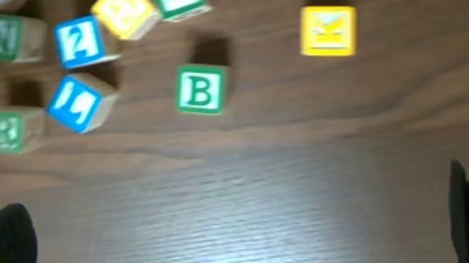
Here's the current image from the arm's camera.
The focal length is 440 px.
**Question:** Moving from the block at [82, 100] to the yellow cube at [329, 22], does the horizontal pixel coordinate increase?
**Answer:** yes

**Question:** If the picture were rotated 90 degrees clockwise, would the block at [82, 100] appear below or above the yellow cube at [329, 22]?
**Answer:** above

